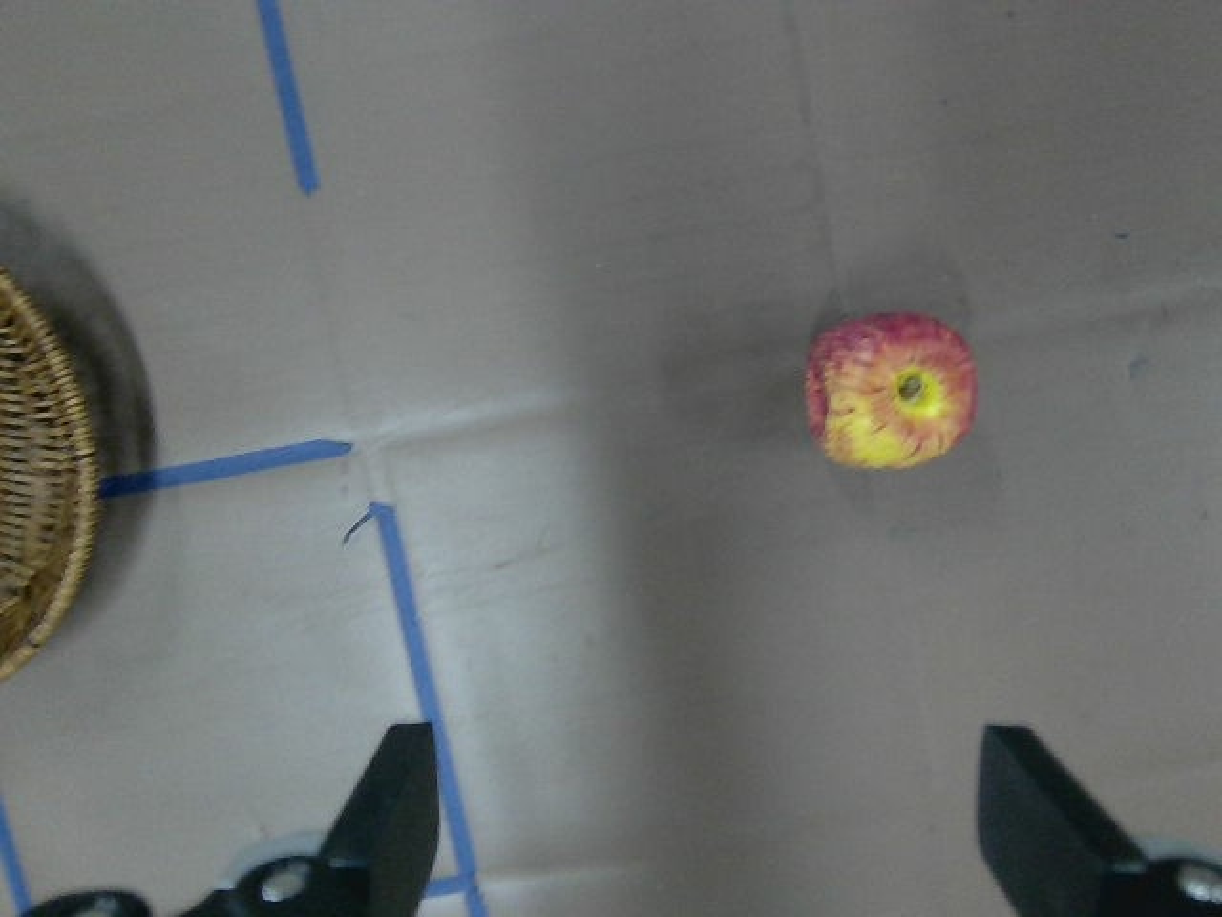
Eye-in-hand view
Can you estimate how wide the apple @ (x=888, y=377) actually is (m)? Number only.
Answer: 0.074
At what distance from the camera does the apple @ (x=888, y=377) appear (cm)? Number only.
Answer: 38.8
